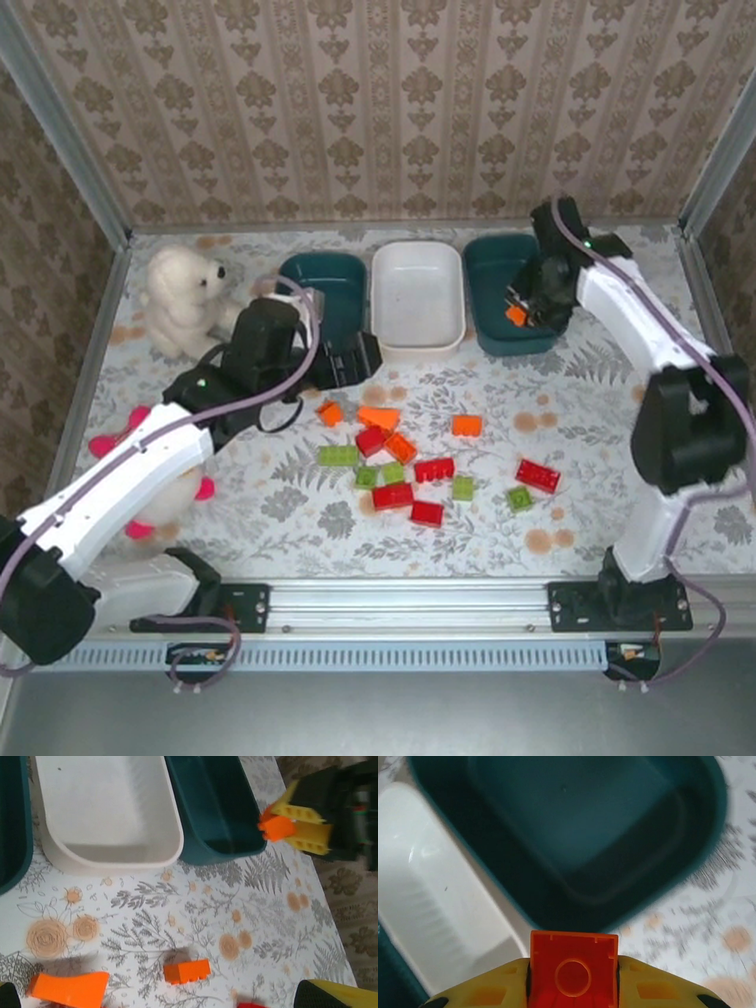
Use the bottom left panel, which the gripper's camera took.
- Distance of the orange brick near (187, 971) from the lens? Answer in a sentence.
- Along the camera's viewing axis, the orange brick near (187, 971) is 329 mm out.
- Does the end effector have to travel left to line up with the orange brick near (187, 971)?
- No.
